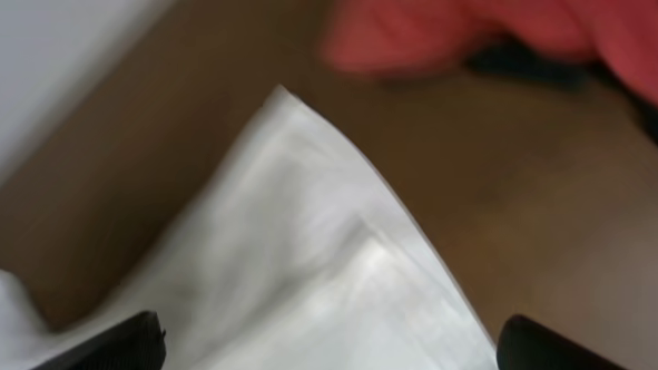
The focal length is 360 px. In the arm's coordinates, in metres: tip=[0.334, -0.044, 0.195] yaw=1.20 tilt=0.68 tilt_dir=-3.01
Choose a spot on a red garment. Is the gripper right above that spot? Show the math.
Red garment: at (399, 38)
Going straight down, the gripper lands at: (424, 282)
Offset right in the image ≈ -0.013 m
Offset up in the image ≈ 0.198 m
Image right, in the arm's axes = (cos(yaw), sin(yaw)) = (cos(1.20), sin(1.20)) = (0.362, 0.932)
Image up, in the arm's axes = (-sin(yaw), cos(yaw)) = (-0.932, 0.362)
Move = offset right × image right + offset up × image up = -0.013 × (0.362, 0.932) + 0.198 × (-0.932, 0.362) = (-0.189, 0.060) m
Target = tip + move = (0.334, -0.044) + (-0.189, 0.060) = (0.145, 0.016) m
Length of the move = √((-0.189)² + 0.060²) = 0.198 m
Lined up (within 0.02 m)? 0.198 ≥ 0.02, so no
